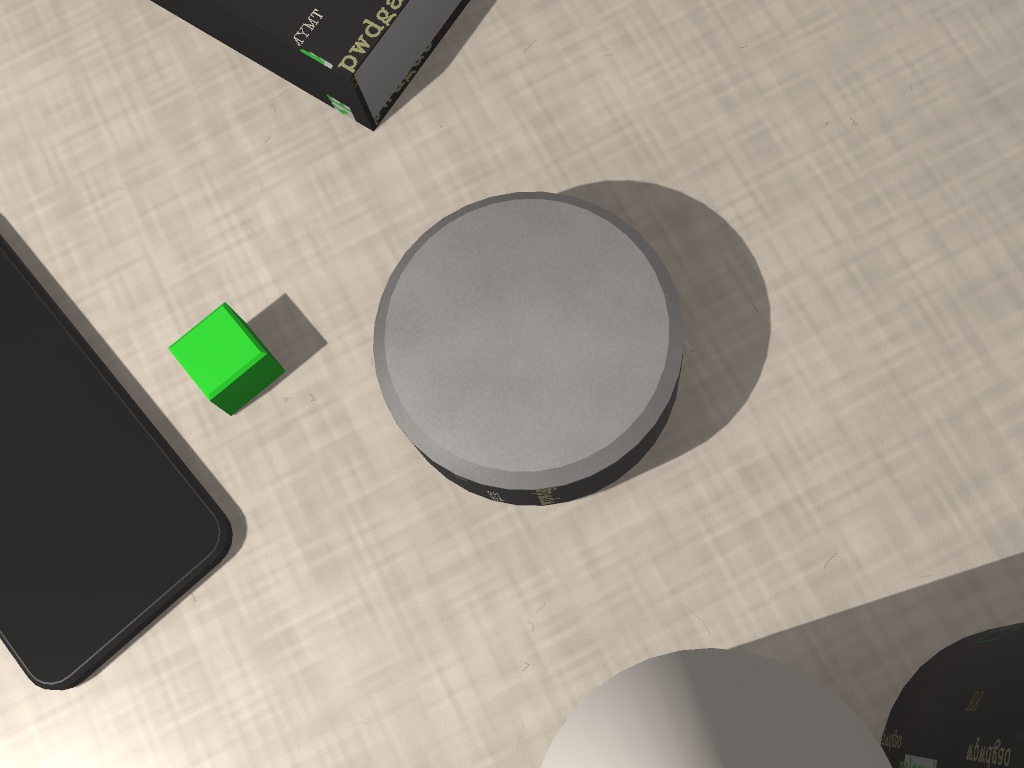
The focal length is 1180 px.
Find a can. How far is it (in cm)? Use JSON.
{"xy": [530, 347], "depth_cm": 31.7}
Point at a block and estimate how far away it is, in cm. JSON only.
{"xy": [226, 359], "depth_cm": 34.0}
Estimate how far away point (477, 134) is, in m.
0.374
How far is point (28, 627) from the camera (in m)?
0.338
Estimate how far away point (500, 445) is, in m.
0.311
